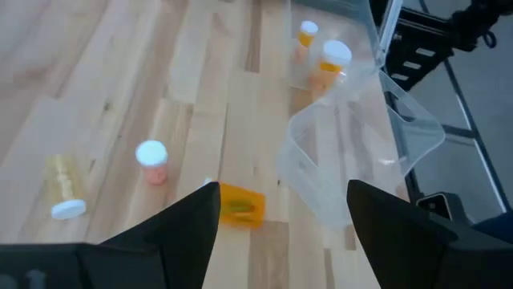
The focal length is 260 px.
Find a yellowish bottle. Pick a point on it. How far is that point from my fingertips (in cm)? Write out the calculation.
Where the fingertips would meet: at (283, 192), depth ≈ 11.0 cm
Yellowish bottle: at (333, 61), depth ≈ 36.9 cm
Ahead = object depth − fingertip depth = 36.9 − 11.0 = 25.9 cm
Right of the fingertips ≈ 9.6 cm
Down from the fingertips ≈ -14.1 cm
Straight-line distance = √(ahead² + right² + down²) = √(25.9² + 9.6² + (-14.1)²) = 31.0 cm
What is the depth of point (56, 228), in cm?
25.0
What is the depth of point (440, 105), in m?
1.878
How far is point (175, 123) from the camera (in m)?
0.334
